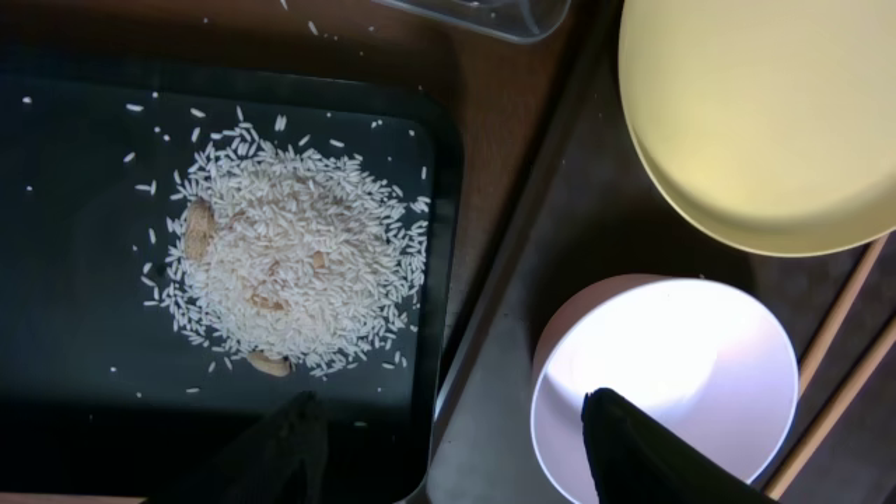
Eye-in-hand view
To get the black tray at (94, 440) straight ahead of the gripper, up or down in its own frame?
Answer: Move the gripper down.
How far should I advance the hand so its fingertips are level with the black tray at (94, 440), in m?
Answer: The black tray at (94, 440) is 0.094 m ahead.
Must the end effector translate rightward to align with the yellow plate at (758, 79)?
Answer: yes
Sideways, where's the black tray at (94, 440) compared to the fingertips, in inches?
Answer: 7.2 in left, roughly.
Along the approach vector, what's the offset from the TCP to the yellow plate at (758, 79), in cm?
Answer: Close to 15.5 cm.
